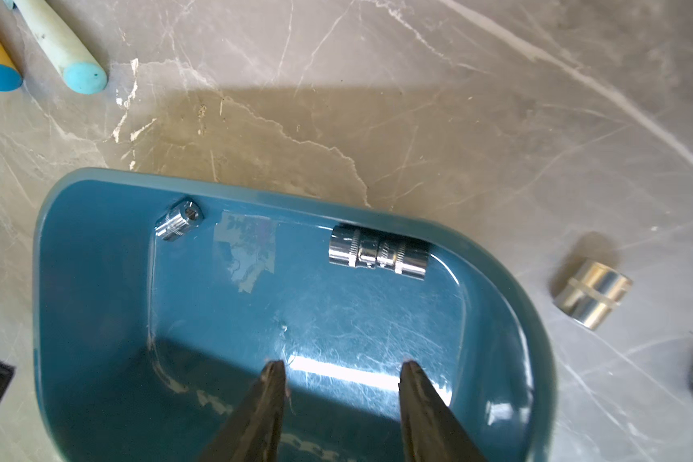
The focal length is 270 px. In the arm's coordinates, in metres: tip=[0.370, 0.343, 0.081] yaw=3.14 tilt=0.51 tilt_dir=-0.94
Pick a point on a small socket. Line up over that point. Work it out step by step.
Small socket: pixel (178, 224)
Where the gripper would land: (371, 307)
Gap right in the picture ~ -0.123 m
Gap up in the picture ~ 0.043 m
Picture right, in the arm's axes = (cos(yaw), sin(yaw)) = (cos(3.14), sin(3.14)) = (-1.000, 0.002)
Picture up, in the arm's axes = (-sin(yaw), cos(yaw)) = (-0.002, -1.000)
Move = gap right * picture right + gap up * picture up = -0.123 * (-1.000, 0.002) + 0.043 * (-0.002, -1.000) = (0.123, -0.043) m
Target = tip + move = (0.370, 0.343) + (0.123, -0.043) = (0.493, 0.300) m
Distance to move = sqrt(0.123**2 + (-0.043)**2) = 0.130 m
Lined up before moving (within 0.02 m)? 0.130 >= 0.02, so no
